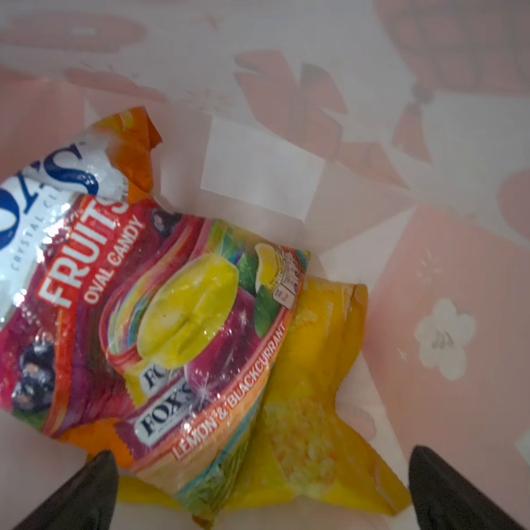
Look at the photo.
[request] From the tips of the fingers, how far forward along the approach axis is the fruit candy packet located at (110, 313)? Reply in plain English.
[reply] Roughly 44 millimeters.
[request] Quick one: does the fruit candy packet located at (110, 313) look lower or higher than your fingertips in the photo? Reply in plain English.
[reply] In the photo, the fruit candy packet located at (110, 313) appears higher than the fingertips.
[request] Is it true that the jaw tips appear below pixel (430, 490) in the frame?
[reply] No.
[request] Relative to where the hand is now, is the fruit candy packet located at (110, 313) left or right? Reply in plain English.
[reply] Left, as far as I can tell.
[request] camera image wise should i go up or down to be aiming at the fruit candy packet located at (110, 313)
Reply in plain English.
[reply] Up in the wrist-cam view.
